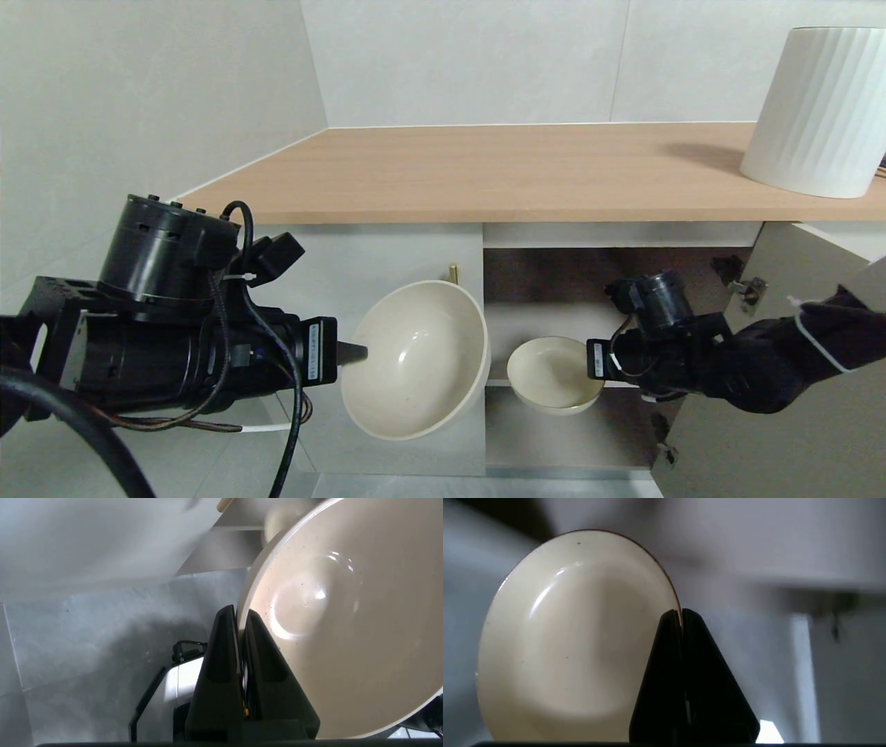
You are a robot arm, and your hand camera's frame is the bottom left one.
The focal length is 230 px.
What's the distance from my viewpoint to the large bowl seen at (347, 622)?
16.5 centimeters
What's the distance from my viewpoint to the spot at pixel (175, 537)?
36.0 centimeters
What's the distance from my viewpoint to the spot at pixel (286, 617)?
16.0 centimeters
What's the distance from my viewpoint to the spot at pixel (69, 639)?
64.7 centimeters
